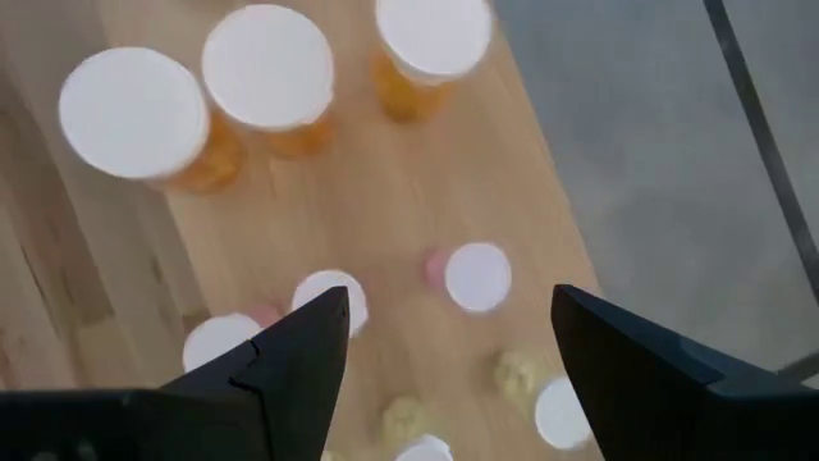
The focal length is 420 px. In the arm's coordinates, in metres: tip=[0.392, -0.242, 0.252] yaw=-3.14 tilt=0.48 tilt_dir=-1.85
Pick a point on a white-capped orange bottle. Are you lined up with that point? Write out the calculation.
White-capped orange bottle: at (437, 32)
Spot straight below the gripper: (408, 289)
Error right in the picture ≈ 0.002 m
Error up in the picture ≈ 0.098 m
Picture right, in the arm's axes = (cos(yaw), sin(yaw)) = (cos(-3.14), sin(-3.14)) = (-1.000, -0.002)
Picture up, in the arm's axes = (-sin(yaw), cos(yaw)) = (0.002, -1.000)
Move = error right * picture right + error up * picture up = 0.002 * (-1.000, -0.002) + 0.098 * (0.002, -1.000) = (-0.002, -0.098) m
Goal = tip + move = (0.392, -0.242) + (-0.002, -0.098) = (0.390, -0.340) m
Distance to move = sqrt((-0.002)^2 + (-0.098)^2) = 0.098 m
Lined up (within 0.02 m)? 0.098 >= 0.02, so no
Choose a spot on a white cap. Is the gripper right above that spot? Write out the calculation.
White cap: at (135, 117)
Spot straight below the gripper: (408, 289)
Error right in the picture ≈ -0.104 m
Error up in the picture ≈ 0.060 m
Picture right, in the arm's axes = (cos(yaw), sin(yaw)) = (cos(-3.14), sin(-3.14)) = (-1.000, -0.002)
Picture up, in the arm's axes = (-sin(yaw), cos(yaw)) = (0.002, -1.000)
Move = error right * picture right + error up * picture up = -0.104 * (-1.000, -0.002) + 0.060 * (0.002, -1.000) = (0.104, -0.060) m
Goal = tip + move = (0.392, -0.242) + (0.104, -0.060) = (0.496, -0.302) m
Distance to move = sqrt(0.104^2 + (-0.060)^2) = 0.120 m
Lined up (within 0.02 m)? 0.120 >= 0.02, so no
